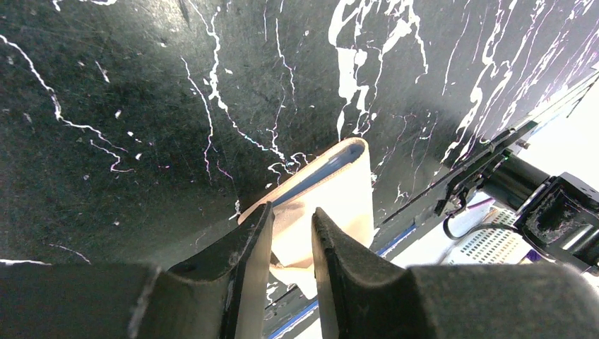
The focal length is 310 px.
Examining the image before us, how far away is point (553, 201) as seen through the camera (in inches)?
13.59

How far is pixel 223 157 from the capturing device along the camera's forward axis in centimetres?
12.4

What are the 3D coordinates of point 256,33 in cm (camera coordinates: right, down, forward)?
(-1.2, -4.6, 10.0)

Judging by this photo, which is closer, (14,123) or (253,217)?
(14,123)

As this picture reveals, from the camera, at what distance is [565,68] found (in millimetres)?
368

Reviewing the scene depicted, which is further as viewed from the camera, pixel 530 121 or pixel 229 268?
pixel 530 121

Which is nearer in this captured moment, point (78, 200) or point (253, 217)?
point (78, 200)

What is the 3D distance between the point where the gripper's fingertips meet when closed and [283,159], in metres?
0.024

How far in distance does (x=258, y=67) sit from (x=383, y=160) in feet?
0.436

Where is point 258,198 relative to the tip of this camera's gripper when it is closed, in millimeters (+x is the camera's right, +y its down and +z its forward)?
(-15, -4, 5)

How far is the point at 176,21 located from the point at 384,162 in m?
0.169

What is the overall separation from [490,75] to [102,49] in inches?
10.46

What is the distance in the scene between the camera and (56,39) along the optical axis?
0.231 feet

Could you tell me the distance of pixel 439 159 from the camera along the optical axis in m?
0.287

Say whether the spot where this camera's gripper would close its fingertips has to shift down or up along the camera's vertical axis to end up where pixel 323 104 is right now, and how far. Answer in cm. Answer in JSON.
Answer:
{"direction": "up", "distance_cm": 4.9}

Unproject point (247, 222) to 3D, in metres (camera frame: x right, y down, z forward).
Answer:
(-0.018, 0.019, 0.118)

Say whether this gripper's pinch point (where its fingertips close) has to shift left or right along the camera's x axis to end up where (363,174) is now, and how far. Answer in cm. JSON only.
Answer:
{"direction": "right", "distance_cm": 4.1}

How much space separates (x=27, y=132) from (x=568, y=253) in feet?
1.521

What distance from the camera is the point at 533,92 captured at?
347 millimetres

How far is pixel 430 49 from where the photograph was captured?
0.167 meters

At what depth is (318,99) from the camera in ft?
0.449

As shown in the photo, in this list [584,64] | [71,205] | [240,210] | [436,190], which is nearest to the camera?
[71,205]

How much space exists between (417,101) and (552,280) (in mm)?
178

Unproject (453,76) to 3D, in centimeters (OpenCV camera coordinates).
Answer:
(10.6, -6.4, 20.3)

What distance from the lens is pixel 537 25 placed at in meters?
0.237

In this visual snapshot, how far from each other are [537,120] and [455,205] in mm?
199

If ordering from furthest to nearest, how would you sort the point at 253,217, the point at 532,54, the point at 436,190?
the point at 436,190
the point at 532,54
the point at 253,217
